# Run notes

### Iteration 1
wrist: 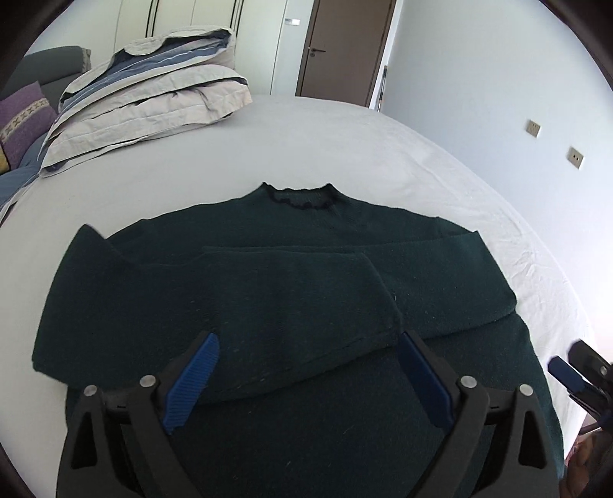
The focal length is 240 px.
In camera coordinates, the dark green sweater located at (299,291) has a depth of 0.204 m.
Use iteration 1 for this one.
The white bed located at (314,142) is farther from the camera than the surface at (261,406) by 0.368 m.
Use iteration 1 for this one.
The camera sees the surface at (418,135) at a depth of 0.815 m.

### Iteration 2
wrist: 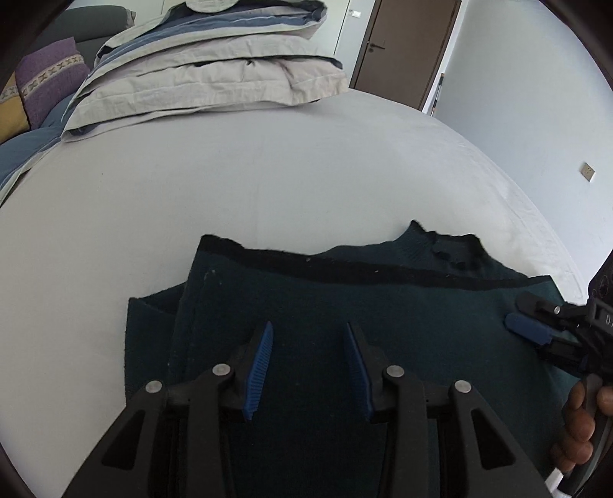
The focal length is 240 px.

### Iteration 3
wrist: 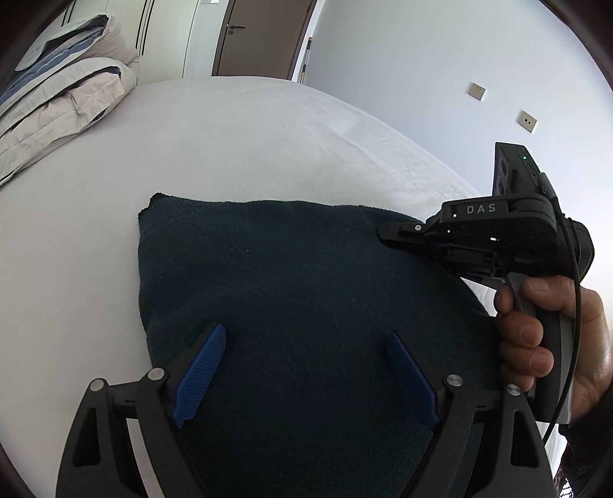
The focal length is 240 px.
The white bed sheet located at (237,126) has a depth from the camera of 0.347 m.
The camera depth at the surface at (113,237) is 0.157 m.
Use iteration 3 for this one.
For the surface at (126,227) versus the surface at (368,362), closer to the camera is the surface at (368,362).
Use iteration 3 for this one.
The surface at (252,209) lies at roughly 0.192 m from the camera.
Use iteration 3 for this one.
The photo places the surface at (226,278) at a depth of 0.144 m.
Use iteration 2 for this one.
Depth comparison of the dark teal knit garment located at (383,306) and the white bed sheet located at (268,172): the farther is the white bed sheet.
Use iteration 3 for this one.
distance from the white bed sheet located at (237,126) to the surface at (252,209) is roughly 0.259 m
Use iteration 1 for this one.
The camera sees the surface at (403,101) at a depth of 1.833 m.
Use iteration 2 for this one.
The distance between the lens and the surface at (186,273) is 0.159 m.
